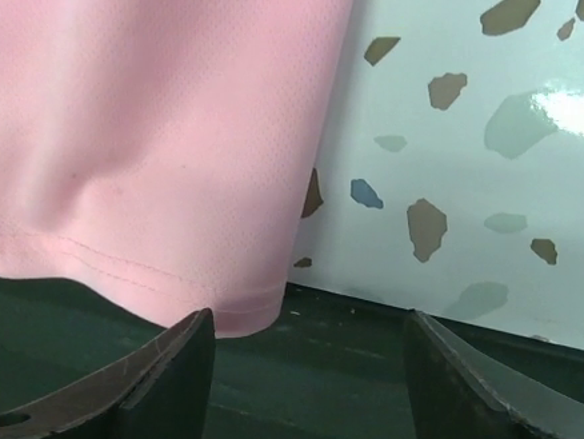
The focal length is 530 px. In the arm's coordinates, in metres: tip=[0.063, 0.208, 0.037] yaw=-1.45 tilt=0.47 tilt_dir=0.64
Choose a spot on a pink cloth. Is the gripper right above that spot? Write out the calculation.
Pink cloth: pixel (111, 96)
Where the gripper would land: (331, 274)
Offset right in the picture ≈ -0.060 m
Offset up in the picture ≈ 0.059 m
Picture right, in the arm's axes = (cos(yaw), sin(yaw)) = (cos(-1.45), sin(-1.45)) = (0.121, -0.993)
Picture up, in the arm's axes = (-sin(yaw), cos(yaw)) = (0.993, 0.121)
Move = offset right · picture right + offset up · picture up = -0.060 · (0.121, -0.993) + 0.059 · (0.993, 0.121) = (0.051, 0.067) m
Target = tip + move = (0.063, 0.208) + (0.051, 0.067) = (0.114, 0.275) m
Length of the move = √(0.051² + 0.067²) = 0.084 m
Lined up (within 0.02 m)? 0.084 ≥ 0.02, so no
